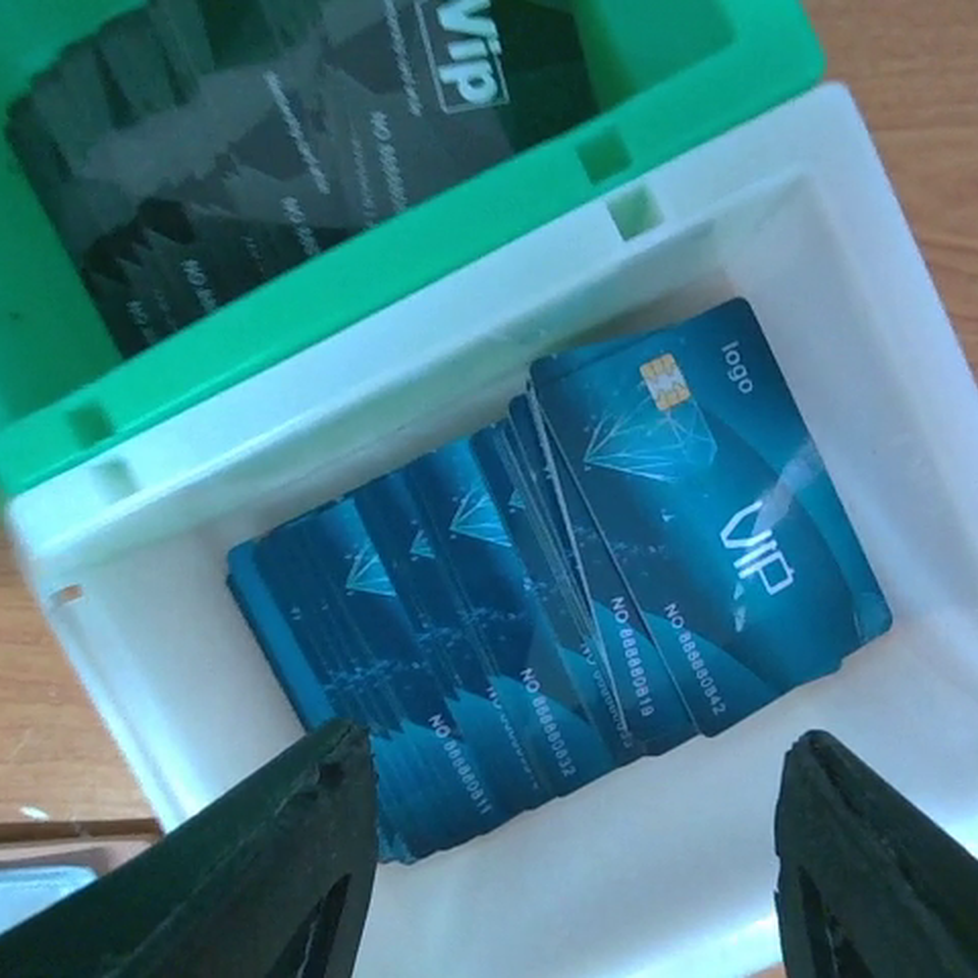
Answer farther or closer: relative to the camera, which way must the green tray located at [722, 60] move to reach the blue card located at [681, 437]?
Farther
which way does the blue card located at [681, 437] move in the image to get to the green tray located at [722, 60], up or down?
Up
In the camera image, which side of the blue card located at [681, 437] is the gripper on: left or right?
Left
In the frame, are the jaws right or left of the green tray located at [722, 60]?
Left
